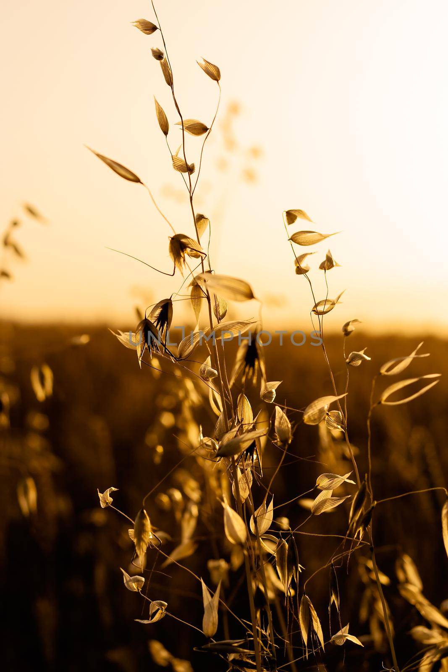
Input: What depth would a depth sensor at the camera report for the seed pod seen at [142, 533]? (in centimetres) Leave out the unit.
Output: 29.5
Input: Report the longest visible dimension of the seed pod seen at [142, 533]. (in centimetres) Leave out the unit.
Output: 2.1
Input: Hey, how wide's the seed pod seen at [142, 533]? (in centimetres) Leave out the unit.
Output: 0.7
